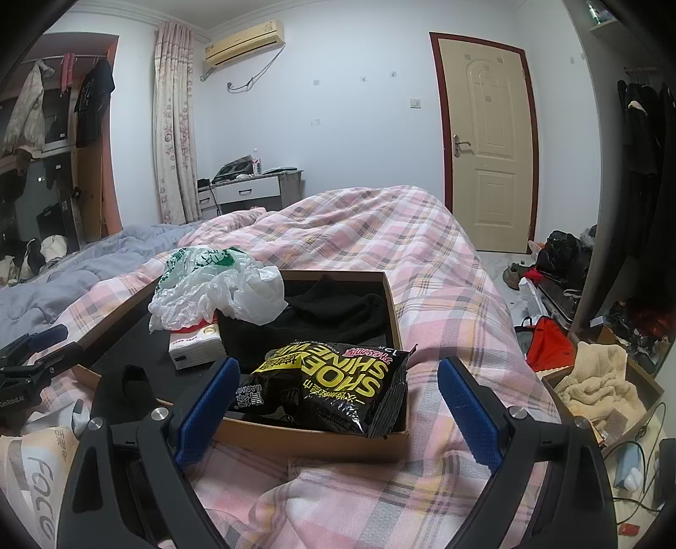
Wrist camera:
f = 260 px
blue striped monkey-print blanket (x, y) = Not in view.
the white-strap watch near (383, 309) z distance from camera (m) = White-strap watch not visible.
the box near (313, 439) depth from viewpoint (m) = 0.12
